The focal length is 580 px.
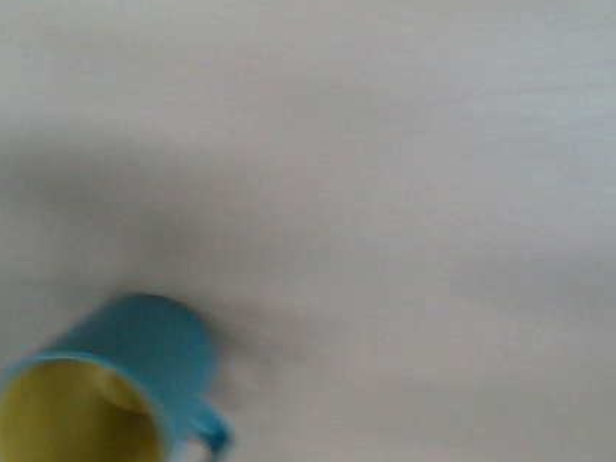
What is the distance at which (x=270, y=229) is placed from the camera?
31.5 cm

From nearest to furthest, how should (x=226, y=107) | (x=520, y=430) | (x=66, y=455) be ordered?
(x=66, y=455) < (x=226, y=107) < (x=520, y=430)

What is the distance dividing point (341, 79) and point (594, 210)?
152 mm

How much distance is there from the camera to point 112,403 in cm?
32.1

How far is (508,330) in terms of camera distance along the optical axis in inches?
12.51

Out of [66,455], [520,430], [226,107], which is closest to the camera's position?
[66,455]

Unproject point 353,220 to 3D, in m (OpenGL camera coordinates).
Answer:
(0.025, 0.005, -0.313)

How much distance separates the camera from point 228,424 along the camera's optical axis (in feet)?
1.083

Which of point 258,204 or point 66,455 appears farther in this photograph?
point 258,204

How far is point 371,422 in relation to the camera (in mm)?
332

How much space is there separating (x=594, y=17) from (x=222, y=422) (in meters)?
0.294

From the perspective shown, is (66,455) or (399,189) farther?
(399,189)

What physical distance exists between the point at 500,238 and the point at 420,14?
0.406ft

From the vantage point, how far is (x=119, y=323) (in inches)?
10.90

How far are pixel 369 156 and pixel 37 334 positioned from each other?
0.215 m

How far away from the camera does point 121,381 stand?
0.327 m

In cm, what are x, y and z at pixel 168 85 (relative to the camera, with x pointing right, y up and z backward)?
(-7.2, 7.5, -30.7)

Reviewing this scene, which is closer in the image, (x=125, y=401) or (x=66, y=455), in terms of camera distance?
(x=66, y=455)

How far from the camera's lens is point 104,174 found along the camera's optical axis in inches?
12.48

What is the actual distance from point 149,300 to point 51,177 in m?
0.085

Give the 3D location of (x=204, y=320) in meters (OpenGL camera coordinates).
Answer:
(-0.058, -0.050, -0.324)

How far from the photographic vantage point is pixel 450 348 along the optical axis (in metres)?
0.321

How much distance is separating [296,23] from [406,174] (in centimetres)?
9.5
